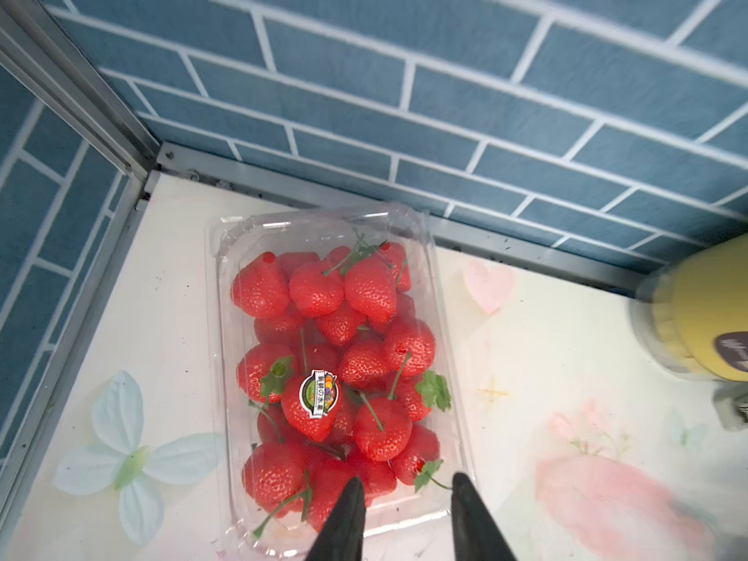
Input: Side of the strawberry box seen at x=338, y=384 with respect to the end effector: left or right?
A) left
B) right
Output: A) left
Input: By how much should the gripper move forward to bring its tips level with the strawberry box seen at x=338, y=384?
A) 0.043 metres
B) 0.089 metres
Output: B) 0.089 metres
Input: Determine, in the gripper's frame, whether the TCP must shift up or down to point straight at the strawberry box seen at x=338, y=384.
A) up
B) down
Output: B) down
